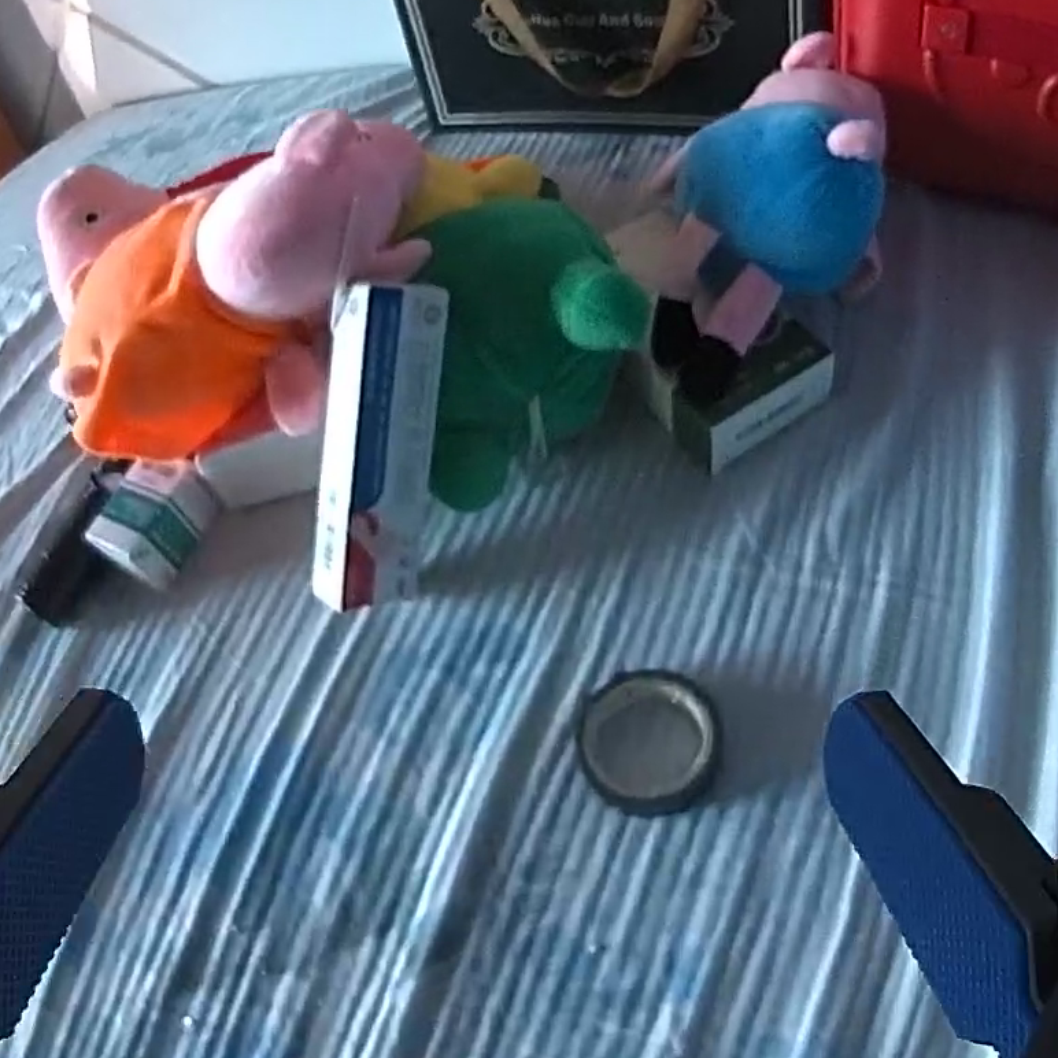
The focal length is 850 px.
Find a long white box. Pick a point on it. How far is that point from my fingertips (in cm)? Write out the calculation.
Where the fingertips would meet: at (492, 687), depth: about 12.9 cm
Long white box: at (380, 463), depth: about 33.7 cm
Forward = object depth - fingertip depth = 33.7 - 12.9 = 20.8 cm
Right of the fingertips: about -4.3 cm
Down from the fingertips: about -3.3 cm
Distance = sqrt(forward^2 + right^2 + down^2) = sqrt(20.8^2 + (-4.3)^2 + (-3.3)^2) = 21.5 cm
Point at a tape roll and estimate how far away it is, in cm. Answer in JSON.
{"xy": [647, 740], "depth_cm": 30.9}
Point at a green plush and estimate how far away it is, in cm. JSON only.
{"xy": [517, 326], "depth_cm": 34.2}
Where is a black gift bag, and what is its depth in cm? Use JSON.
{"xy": [599, 11], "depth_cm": 47.5}
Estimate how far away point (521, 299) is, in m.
0.34
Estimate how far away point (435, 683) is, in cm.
34.6
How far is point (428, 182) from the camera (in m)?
0.38
